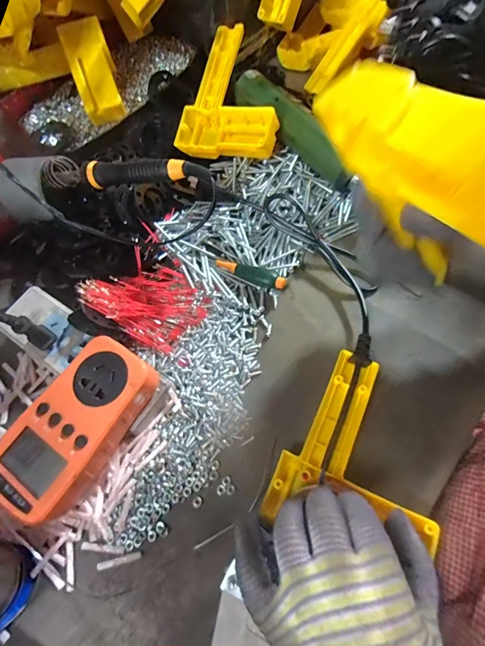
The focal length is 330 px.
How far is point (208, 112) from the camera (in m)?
0.354
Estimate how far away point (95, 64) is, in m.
0.363
